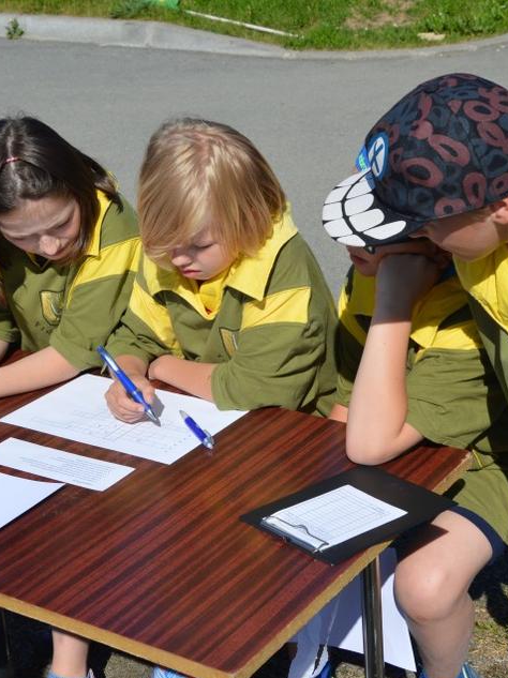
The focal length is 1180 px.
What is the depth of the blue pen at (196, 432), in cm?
237.6
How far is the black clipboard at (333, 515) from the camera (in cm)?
209.0
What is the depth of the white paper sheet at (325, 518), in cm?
203.7
